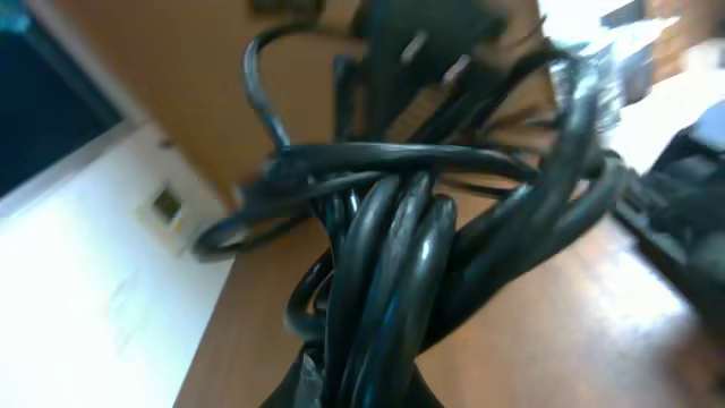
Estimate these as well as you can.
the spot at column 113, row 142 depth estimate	76 centimeters.
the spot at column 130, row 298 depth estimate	62 centimeters.
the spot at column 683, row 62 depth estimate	220 centimeters.
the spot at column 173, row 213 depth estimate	80 centimeters.
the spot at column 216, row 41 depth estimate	76 centimeters.
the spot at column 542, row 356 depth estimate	40 centimeters.
